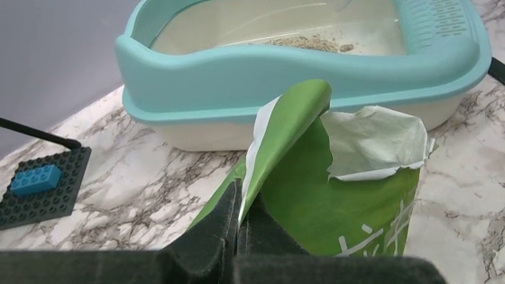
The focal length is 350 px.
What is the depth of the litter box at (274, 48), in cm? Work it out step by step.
Real size ~ 43.4 cm
Opposite edges: (118, 61), (485, 31)
Size in the image = sqrt((485 - 118)**2 + (61 - 31)**2) = 368 px
Distance = focal length * real size / size in the image = 350 * 43.4 / 368 = 41.3 cm
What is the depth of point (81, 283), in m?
0.032
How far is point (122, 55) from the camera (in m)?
0.412
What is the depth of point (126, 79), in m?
0.435
